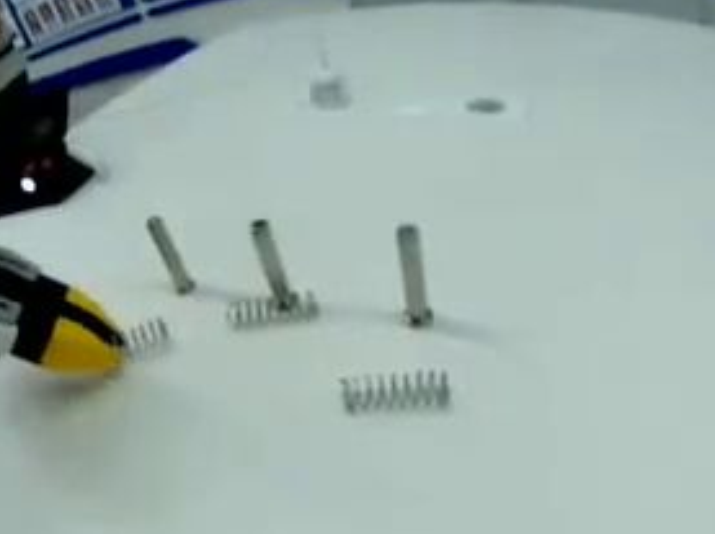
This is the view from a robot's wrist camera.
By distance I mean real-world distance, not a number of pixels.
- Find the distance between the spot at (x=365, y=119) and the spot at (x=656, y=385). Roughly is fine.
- 394 mm
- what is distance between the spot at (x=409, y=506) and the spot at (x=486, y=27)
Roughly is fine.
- 794 mm
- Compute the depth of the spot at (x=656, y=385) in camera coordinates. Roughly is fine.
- 236 mm
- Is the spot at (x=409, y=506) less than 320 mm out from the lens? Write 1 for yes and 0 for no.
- 1
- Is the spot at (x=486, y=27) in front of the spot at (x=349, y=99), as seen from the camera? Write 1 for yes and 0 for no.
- 0
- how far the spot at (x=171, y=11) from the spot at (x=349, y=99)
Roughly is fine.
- 2472 mm
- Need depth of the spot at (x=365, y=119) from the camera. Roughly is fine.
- 545 mm
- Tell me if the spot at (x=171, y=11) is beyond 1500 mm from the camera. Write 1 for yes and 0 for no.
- 1
